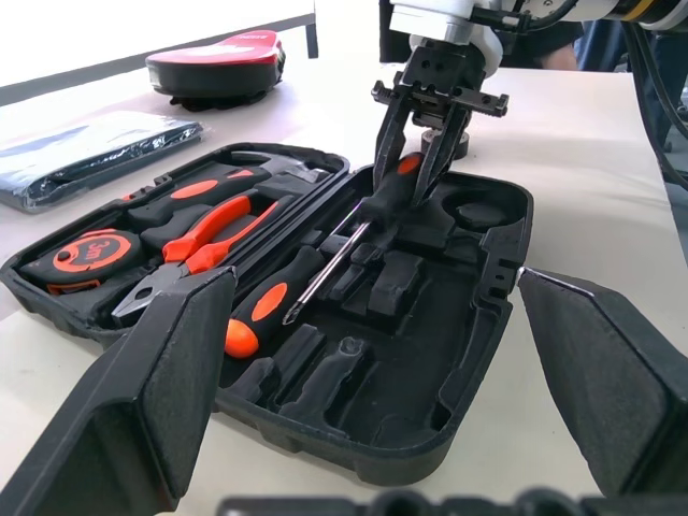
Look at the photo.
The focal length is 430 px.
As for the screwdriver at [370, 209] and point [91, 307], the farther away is the screwdriver at [370, 209].
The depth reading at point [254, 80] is 0.616 m.
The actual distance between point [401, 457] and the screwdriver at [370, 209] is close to 0.161 m.
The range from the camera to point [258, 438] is 0.186 m.
